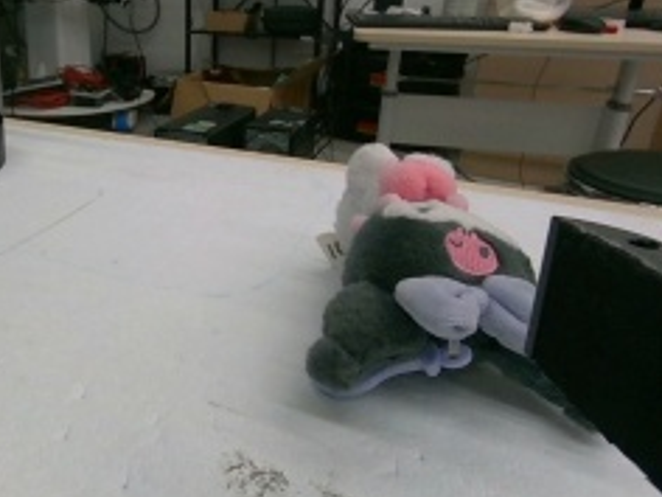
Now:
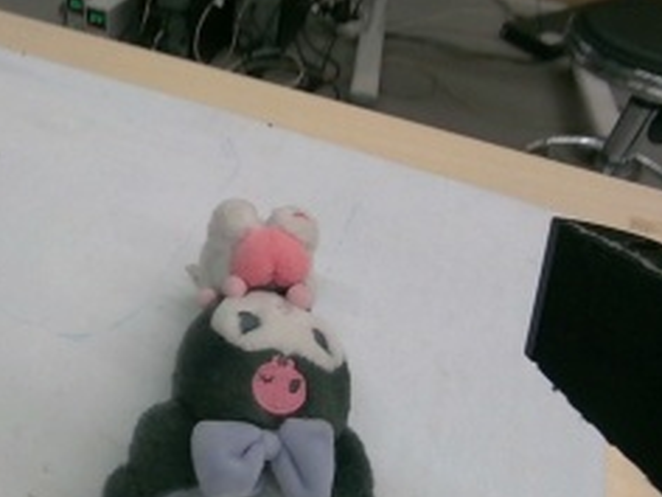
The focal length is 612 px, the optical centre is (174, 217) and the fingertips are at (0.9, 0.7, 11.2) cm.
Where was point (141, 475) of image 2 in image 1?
[348, 338]
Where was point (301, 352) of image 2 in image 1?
[481, 228]
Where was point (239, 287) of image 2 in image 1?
[398, 199]
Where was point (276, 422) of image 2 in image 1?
[477, 279]
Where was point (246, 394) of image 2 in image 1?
[442, 254]
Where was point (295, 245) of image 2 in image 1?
[440, 169]
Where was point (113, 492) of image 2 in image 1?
[319, 359]
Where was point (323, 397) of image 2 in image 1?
[514, 267]
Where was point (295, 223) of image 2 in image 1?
[432, 160]
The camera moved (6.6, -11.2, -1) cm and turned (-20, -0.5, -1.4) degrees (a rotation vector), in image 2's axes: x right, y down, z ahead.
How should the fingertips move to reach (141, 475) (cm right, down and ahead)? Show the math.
In image 1: (348, 338)
Lens distortion: small
Without the rotation = (348, 338) rotated by (20, 0.5, 1.4) degrees = (352, 126)
Shift in y = 126 - 475 = -349 px
Pixels from centre = 126 - 217 = -91 px
Depth = (focal length * move down - pixels from centre * move ahead) / shift = (612 * (-11.2) - (-91) * (-1)) / (-349) = (-6854.4 - 91) / (-349) = -6945.4 / (-349) = 19.9 cm
Right of the camera = (x - centre x) * depth / focal length = (141 - 174) * 19.9 / 612 = -1.1 cm
Down from the camera = (y - centre y) * depth / focal length = (475 - 217) * 19.9 / 612 = 8.4 cm
From the fingertips = (right, down, depth) - fingertips = (-1.1, 8.4, 19.9) - (0.9, 0.7, 11.2) = (-2.0, 7.7, 8.7) cm
Between the fingers? no
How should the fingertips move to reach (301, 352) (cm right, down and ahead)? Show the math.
In image 1: (481, 228)
Lens distortion: small
Without the rotation = (481, 228) rotated by (20, 0.5, 1.4) degrees = (507, 15)
Shift in y = 15 - 352 = -337 px
Pixels from centre = 15 - 217 = -202 px
Depth = (focal length * move down - pixels from centre * move ahead) / shift = (612 * (-11.2) - (-202) * (-1)) / (-337) = (-6854.4 - 202) / (-337) = -7056.4 / (-337) = 20.9 cm
Right of the camera = (x - centre x) * depth / focal length = (301 - 174) * 20.9 / 612 = 4.3 cm
Down from the camera = (y - centre y) * depth / focal length = (352 - 217) * 20.9 / 612 = 4.6 cm
From the fingertips = (right, down, depth) - fingertips = (4.3, 4.6, 20.9) - (0.9, 0.7, 11.2) = (3.4, 3.9, 9.7) cm
Between the fingers? no
